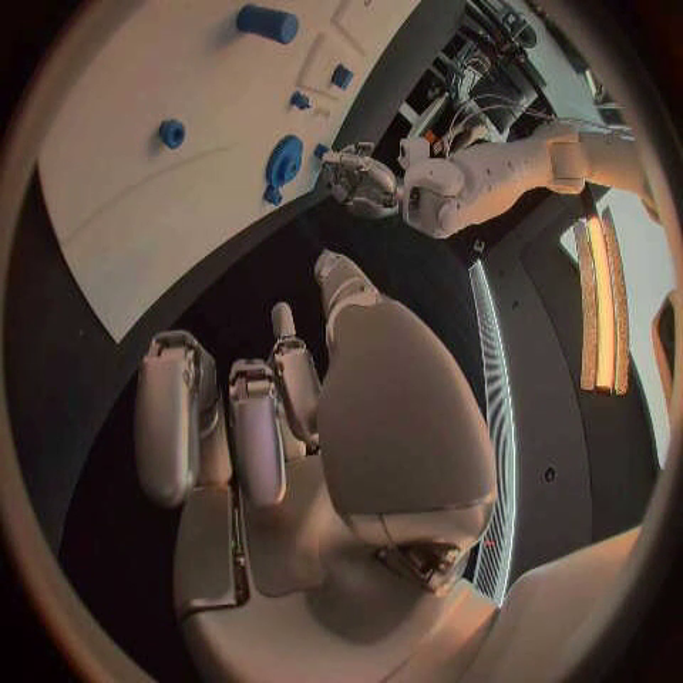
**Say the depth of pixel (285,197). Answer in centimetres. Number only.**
28.6

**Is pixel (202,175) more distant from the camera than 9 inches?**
no

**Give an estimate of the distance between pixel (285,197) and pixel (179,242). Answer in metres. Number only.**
0.200

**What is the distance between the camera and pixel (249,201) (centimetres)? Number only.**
20.8

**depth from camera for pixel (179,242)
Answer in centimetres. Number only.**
14.1

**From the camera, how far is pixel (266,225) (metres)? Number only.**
0.308

